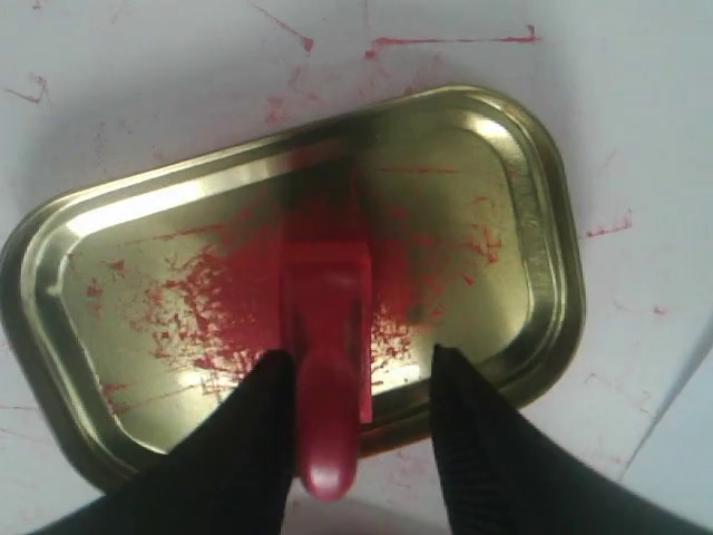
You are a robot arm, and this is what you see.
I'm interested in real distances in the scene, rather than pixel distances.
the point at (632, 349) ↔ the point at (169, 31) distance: 14.9 centimetres
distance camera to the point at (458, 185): 14.3 centimetres
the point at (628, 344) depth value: 15.8 centimetres
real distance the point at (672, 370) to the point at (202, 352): 13.3 centimetres
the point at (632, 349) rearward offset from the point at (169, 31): 2.9 centimetres
